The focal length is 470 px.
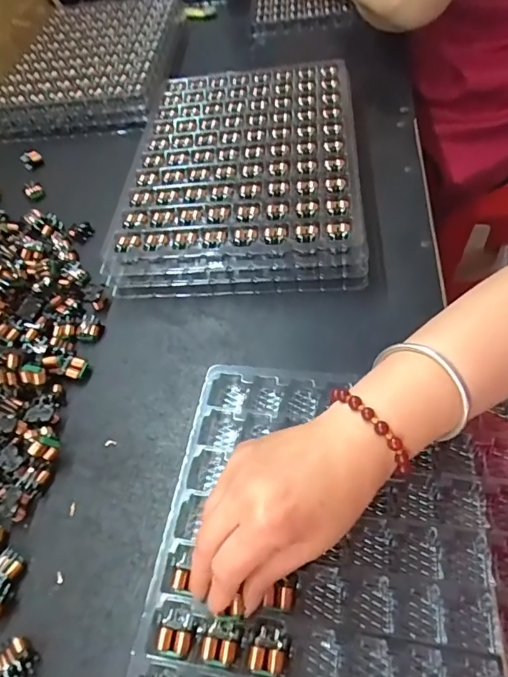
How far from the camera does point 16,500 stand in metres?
0.334

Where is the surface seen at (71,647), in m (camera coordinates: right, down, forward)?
(-0.113, 0.191, 0.292)

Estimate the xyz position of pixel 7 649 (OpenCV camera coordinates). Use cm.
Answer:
(-14.9, 18.7, 28.5)

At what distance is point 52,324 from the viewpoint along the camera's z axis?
0.437 meters

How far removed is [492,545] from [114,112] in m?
0.653

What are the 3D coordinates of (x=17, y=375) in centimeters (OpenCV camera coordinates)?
(-19.5, 3.0, 39.0)

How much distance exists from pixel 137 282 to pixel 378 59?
495 millimetres

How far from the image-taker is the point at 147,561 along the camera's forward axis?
1.038ft

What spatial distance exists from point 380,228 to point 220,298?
174mm

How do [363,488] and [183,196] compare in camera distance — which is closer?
[363,488]

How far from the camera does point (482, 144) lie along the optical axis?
2.315 feet

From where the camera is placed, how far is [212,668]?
266mm

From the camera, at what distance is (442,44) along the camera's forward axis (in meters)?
0.654

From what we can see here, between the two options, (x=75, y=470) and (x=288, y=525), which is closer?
(x=288, y=525)

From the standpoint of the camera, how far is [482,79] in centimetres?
68.7

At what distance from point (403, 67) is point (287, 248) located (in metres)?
0.429

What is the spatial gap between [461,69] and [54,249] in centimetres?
61.5

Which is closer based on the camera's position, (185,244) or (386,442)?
(386,442)

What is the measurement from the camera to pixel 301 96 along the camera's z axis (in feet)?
1.870

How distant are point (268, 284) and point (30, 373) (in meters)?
0.218

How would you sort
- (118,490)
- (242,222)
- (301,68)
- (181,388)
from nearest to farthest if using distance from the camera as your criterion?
(118,490) < (181,388) < (242,222) < (301,68)

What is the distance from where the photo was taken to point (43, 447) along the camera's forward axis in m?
0.348

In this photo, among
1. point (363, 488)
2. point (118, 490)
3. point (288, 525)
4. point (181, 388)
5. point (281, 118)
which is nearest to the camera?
point (288, 525)
